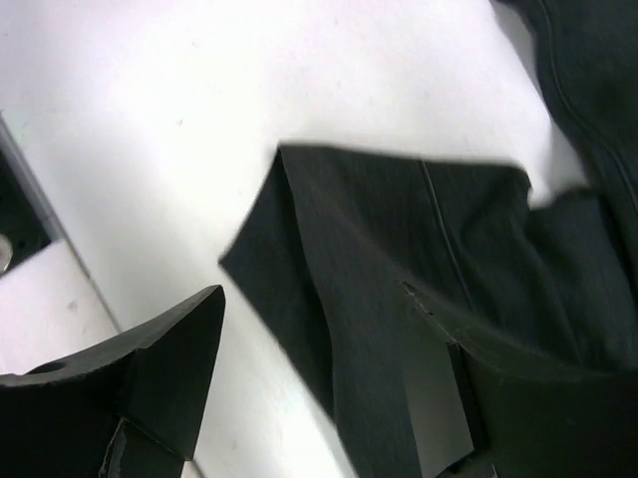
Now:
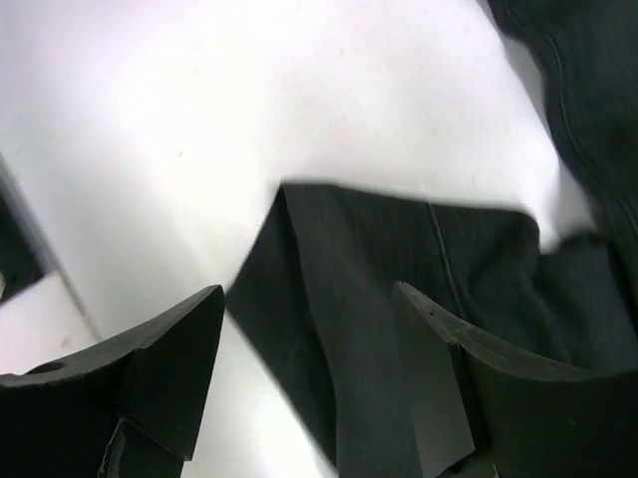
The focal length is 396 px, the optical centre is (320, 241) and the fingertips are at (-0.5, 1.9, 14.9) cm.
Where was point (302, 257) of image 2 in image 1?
[299, 216]
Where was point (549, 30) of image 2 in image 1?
out of view
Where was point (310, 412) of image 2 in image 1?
[307, 367]
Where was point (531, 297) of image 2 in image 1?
[524, 246]
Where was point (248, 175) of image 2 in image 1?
[247, 140]
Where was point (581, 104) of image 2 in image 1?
[571, 62]
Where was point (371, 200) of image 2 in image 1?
[365, 160]
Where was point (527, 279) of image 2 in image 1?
[519, 228]
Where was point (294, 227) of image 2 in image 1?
[291, 187]
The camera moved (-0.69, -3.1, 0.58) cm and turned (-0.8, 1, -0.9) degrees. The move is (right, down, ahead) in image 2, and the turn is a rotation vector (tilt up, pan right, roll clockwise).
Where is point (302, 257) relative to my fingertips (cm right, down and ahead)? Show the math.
Same point in image 1: (299, 216)
Lens distortion: small
Without the rotation = (299, 216) rotated by (0.8, -1, 0.9) degrees = (292, 210)
Disparity in y = 210 − 257 = -47 px
Pixels from centre = 210 − 241 = -31 px
Depth = (focal length × move down − pixels from centre × move ahead) ÷ disparity = (396 × (-3.1) − (-31) × 0.58) ÷ (-47) = (-1227.6 − (-17.98)) ÷ (-47) = -1209.62 ÷ (-47) = 25.7 cm
Right of the camera = (x − centre x) × depth ÷ focal length = (302 − 320) × 25.7 ÷ 396 = -1.2 cm
Down from the camera = (y − centre y) × depth ÷ focal length = (257 − 241) × 25.7 ÷ 396 = 1.0 cm
From the fingertips = (right, down, depth) − fingertips = (-1.2, 1.0, 25.7) − (-0.5, 1.9, 14.9) = (-0.7, -0.9, 10.8) cm
Between the fingers? no
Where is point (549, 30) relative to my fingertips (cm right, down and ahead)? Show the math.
Same point in image 1: out of view, so can't triangulate
Depth by eye ≈ 26.9 cm
Right of the camera ≈ 15.8 cm
Down from the camera ≈ -14.6 cm
From the fingertips = (right, down, depth) − fingertips = (15.8, -14.6, 26.9) − (-0.5, 1.9, 14.9) = (16.3, -16.5, 12.0) cm
Between the fingers? no
